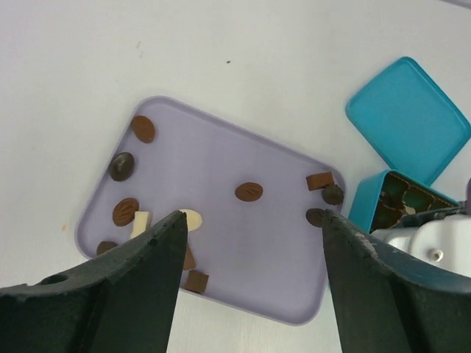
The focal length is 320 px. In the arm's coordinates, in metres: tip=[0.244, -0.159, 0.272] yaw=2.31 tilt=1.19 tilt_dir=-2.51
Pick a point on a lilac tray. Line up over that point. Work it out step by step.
Lilac tray: at (256, 243)
Where the gripper would land: (199, 252)
Error right in the picture ≈ 0.072 m
Error up in the picture ≈ 0.013 m
Picture right, in the arm's axes = (cos(yaw), sin(yaw)) = (cos(2.31), sin(2.31)) = (-0.674, 0.739)
Picture up, in the arm's axes = (-sin(yaw), cos(yaw)) = (-0.739, -0.674)
Move = error right × picture right + error up × picture up = 0.072 × (-0.674, 0.739) + 0.013 × (-0.739, -0.674) = (-0.058, 0.044) m
Target = tip + move = (0.244, -0.159) + (-0.058, 0.044) = (0.186, -0.115) m
Distance to move = √((-0.058)² + 0.044²) = 0.073 m
Lined up before the move (within 0.02 m)? 0.073 ≥ 0.02, so no
